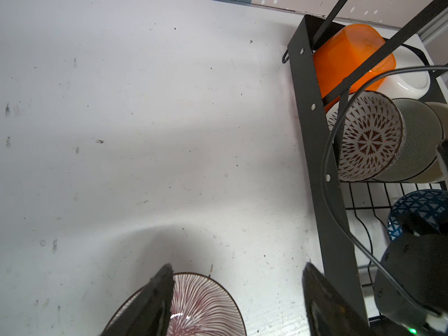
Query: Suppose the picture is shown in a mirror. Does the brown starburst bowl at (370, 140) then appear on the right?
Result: no
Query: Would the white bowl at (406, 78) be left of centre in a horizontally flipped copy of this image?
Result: yes
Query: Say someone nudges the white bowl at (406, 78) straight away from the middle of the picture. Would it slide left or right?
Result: right
